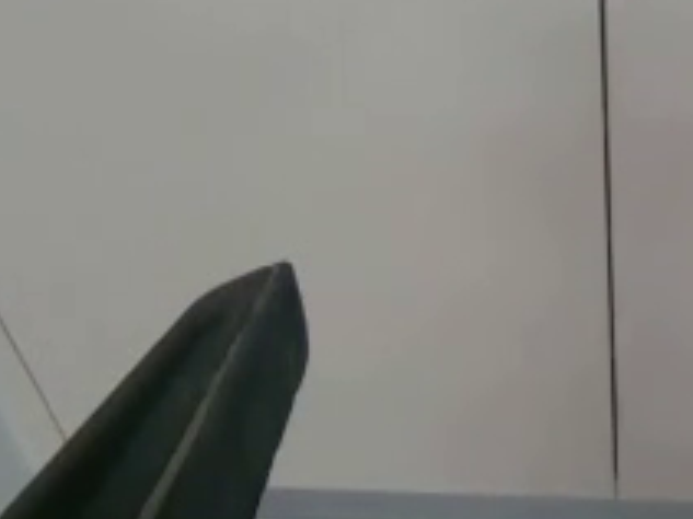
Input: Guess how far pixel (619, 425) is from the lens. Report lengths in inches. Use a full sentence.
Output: Pixel (619, 425) has a depth from the camera of 27.5 inches.
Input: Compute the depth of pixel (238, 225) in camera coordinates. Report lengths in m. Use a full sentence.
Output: Looking through the camera, pixel (238, 225) is about 0.660 metres away.
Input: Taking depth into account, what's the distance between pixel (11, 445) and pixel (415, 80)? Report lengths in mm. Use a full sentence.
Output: From pixel (11, 445) to pixel (415, 80) it is 441 millimetres.
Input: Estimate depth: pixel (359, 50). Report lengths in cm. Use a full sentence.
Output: Relative to the camera, pixel (359, 50) sits at a depth of 56.6 centimetres.
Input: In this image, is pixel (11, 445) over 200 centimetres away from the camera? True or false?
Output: False.
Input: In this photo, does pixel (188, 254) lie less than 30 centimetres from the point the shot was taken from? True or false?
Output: False.
